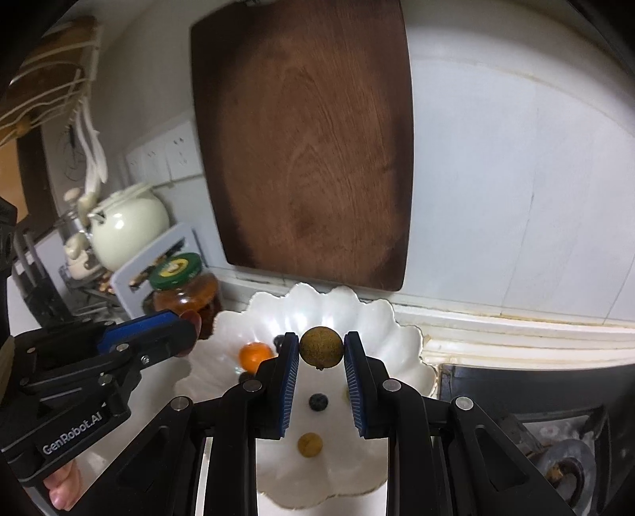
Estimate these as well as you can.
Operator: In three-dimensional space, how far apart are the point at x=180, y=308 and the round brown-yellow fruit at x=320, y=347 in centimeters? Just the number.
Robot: 24
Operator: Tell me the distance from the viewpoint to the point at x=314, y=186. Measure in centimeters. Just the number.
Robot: 25
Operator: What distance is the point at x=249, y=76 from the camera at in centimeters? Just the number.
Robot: 20
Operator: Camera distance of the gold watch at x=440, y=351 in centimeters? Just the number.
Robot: no gold watch visible
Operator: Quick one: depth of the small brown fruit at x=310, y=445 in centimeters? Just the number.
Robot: 20
